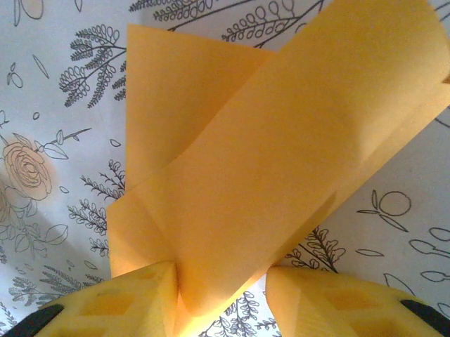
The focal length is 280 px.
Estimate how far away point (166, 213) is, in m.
0.09
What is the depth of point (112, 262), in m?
0.11
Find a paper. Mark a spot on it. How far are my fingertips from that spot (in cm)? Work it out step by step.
Where the fingertips would meet: at (230, 272), depth ≈ 9.3 cm
Paper: at (292, 144), depth ≈ 6.6 cm
Forward = object depth − fingertip depth = 6.6 − 9.3 = -2.7 cm
Right of the fingertips ≈ 1.5 cm
Down from the fingertips ≈ -4.1 cm
Total distance = √(forward² + right² + down²) = √((-2.7)² + 1.5² + (-4.1)²) = 5.1 cm
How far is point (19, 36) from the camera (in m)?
0.09
